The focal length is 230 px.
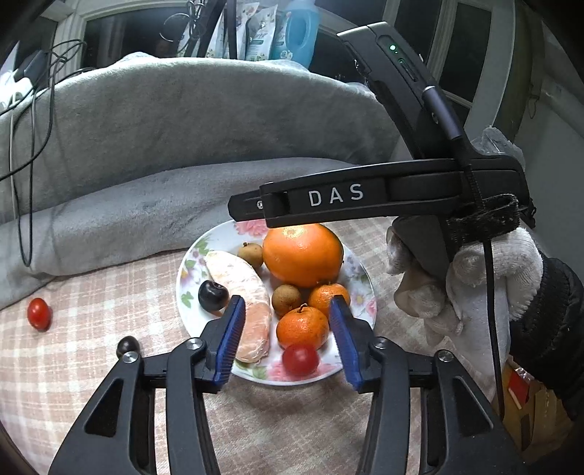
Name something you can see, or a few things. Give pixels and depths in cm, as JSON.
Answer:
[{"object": "folded grey blanket", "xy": [164, 145], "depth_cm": 20.0}, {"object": "dark cherry", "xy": [212, 295], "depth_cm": 16.1}, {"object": "cherry tomato", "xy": [299, 359], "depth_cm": 13.3}, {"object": "peeled citrus segment", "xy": [242, 288], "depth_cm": 18.3}, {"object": "floral plate", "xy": [190, 281], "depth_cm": 17.7}, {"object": "dark fruit", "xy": [127, 345], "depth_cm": 12.9}]

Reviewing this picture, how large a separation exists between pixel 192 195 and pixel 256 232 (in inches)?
3.23

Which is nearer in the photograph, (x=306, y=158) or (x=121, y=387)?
(x=121, y=387)

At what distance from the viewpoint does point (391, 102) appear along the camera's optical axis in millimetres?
78

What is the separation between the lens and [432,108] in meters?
0.067

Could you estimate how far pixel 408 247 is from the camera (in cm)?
11.2

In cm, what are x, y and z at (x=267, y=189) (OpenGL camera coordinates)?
(-0.9, 2.3, -9.4)

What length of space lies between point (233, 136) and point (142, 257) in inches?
6.79

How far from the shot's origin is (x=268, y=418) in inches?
5.22

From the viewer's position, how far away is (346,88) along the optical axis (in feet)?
0.857

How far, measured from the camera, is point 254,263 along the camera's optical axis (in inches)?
8.39

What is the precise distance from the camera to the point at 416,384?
0.063 metres

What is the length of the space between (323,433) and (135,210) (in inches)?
10.25

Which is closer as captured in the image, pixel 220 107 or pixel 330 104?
pixel 220 107

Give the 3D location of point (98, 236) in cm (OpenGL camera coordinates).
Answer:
(-19.0, 0.6, -16.6)

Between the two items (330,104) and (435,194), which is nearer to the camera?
(435,194)

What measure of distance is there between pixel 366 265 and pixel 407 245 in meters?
0.176

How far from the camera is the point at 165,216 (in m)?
0.205
